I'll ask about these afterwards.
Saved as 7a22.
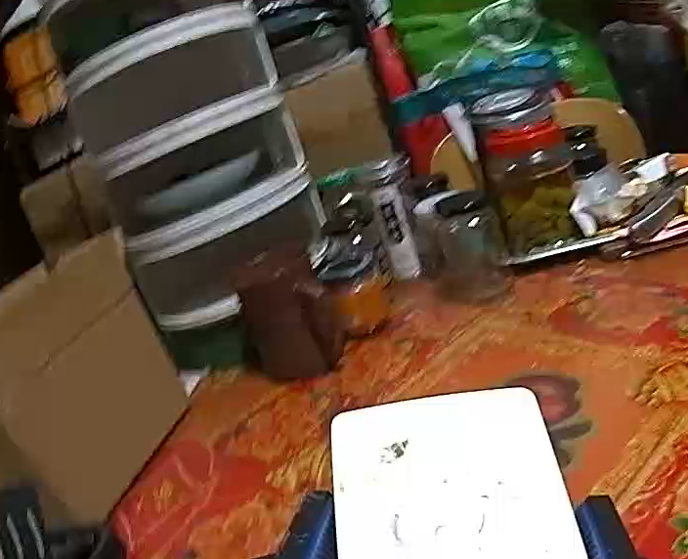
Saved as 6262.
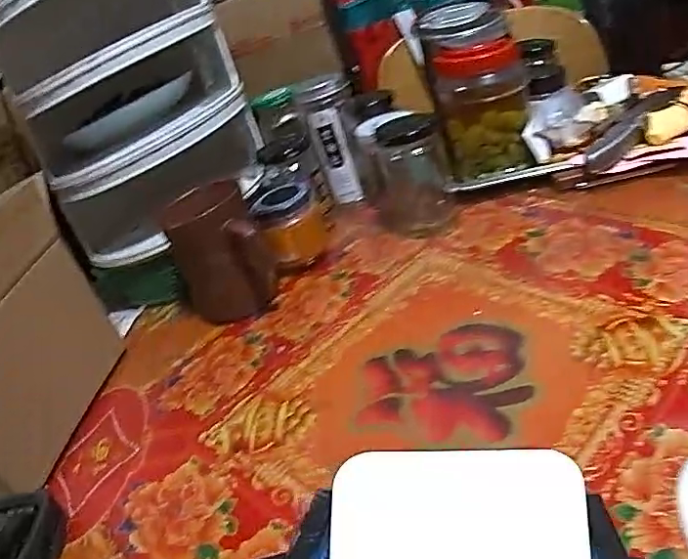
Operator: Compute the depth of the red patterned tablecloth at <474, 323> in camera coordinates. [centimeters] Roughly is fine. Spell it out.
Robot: Forty-six centimetres
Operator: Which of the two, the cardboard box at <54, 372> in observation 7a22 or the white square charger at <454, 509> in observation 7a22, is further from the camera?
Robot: The cardboard box
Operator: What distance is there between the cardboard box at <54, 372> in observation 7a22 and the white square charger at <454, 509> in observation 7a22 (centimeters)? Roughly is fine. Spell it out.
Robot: Forty-six centimetres
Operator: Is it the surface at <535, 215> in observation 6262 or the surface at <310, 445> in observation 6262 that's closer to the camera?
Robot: The surface at <310, 445> in observation 6262
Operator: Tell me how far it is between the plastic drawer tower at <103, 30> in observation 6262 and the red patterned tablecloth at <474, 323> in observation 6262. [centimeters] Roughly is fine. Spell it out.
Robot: Forty-five centimetres
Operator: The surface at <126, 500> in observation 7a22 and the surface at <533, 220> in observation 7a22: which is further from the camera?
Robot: The surface at <533, 220> in observation 7a22
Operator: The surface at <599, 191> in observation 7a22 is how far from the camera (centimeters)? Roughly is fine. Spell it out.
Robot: Sixty-six centimetres
